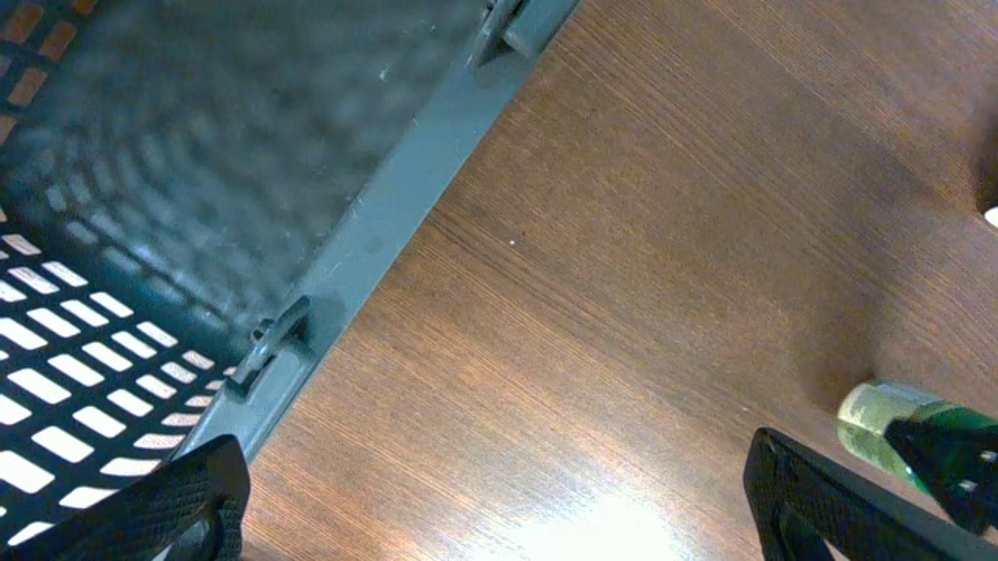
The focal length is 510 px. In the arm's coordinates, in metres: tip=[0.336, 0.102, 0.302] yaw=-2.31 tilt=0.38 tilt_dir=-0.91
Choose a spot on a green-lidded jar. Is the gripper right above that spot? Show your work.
Green-lidded jar: pixel (881, 402)
Going straight down, the gripper lands at: (472, 292)
Offset right in the image ≈ 0.325 m
Offset up in the image ≈ -0.084 m
Image right, in the arm's axes = (cos(yaw), sin(yaw)) = (cos(-2.31), sin(-2.31)) = (-0.674, -0.739)
Image up, in the arm's axes = (-sin(yaw), cos(yaw)) = (0.739, -0.674)
Move = offset right * image right + offset up * image up = 0.325 * (-0.674, -0.739) + (-0.084) * (0.739, -0.674) = (-0.281, -0.184) m
Target = tip + move = (0.336, 0.102) + (-0.281, -0.184) = (0.055, -0.082) m
Length of the move = sqrt((-0.281)^2 + (-0.184)^2) = 0.336 m
Lined up (within 0.02 m)? 0.336 >= 0.02, so no
